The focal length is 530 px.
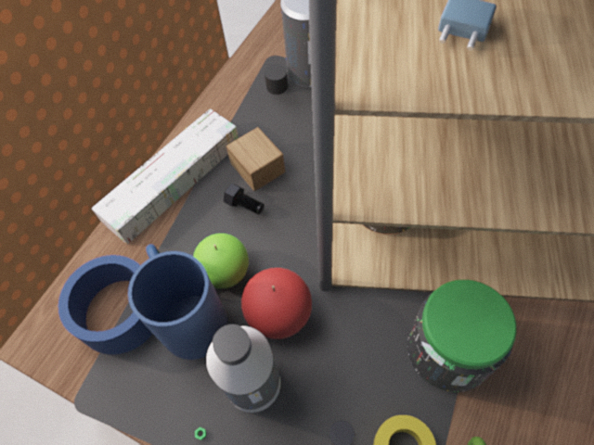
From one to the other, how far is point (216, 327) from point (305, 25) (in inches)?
14.89

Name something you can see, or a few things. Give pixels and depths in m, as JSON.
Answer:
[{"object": "bottle", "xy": [243, 367], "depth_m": 0.430}, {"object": "mug", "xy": [174, 298], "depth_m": 0.577}, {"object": "block", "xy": [256, 158], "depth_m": 0.637}, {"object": "jar", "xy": [461, 335], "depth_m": 0.462}]

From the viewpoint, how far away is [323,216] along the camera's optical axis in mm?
445

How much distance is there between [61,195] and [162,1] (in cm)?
38.4

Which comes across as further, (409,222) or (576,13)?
(409,222)

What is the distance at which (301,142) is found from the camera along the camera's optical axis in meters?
0.696

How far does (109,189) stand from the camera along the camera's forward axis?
1002mm

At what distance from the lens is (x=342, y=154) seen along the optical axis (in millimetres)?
499

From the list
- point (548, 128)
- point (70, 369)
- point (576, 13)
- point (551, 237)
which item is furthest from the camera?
point (551, 237)

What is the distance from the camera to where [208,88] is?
75.3 cm

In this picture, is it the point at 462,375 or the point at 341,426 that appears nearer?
the point at 462,375

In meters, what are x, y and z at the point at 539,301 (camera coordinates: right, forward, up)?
(0.263, 0.571, -0.086)

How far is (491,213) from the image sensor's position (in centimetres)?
45.9

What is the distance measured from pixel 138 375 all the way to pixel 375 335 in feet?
0.831

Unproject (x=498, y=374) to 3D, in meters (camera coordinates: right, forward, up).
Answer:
(0.205, 0.536, -0.154)

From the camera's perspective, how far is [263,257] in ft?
2.017

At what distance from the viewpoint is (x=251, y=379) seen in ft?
1.442

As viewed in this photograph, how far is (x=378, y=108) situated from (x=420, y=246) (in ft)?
0.982
